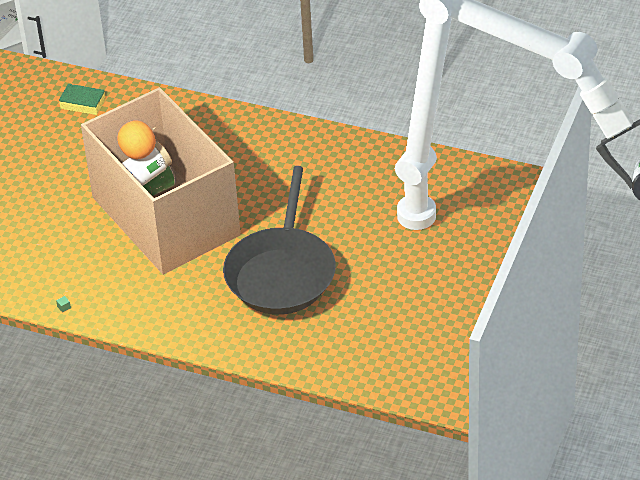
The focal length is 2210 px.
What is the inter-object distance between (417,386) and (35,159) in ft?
3.636

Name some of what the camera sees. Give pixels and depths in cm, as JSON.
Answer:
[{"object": "pan", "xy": [280, 264], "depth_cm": 475.5}]

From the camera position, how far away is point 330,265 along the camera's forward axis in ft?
15.442

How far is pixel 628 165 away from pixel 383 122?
27.64 inches

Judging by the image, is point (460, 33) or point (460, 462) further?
point (460, 33)

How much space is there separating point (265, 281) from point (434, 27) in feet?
2.288

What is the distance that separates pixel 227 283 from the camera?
4.665m

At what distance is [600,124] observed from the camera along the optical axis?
4363 millimetres

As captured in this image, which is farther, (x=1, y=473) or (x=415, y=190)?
(x=1, y=473)

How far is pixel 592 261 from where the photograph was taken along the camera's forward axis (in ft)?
19.135

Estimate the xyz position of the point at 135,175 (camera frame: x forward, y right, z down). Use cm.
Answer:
(479.9, -40.1, -14.0)

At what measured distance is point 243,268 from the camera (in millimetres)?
4751

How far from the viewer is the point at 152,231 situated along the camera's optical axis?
4.685m

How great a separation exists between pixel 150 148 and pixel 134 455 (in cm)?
99.1

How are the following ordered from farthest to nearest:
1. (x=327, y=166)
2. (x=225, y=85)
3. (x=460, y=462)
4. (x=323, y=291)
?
(x=225, y=85) → (x=460, y=462) → (x=327, y=166) → (x=323, y=291)

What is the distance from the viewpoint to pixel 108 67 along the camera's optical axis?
6472mm

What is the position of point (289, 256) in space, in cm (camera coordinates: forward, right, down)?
(477.0, -6.6, 3.6)

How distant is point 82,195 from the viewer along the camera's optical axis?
4.939 metres
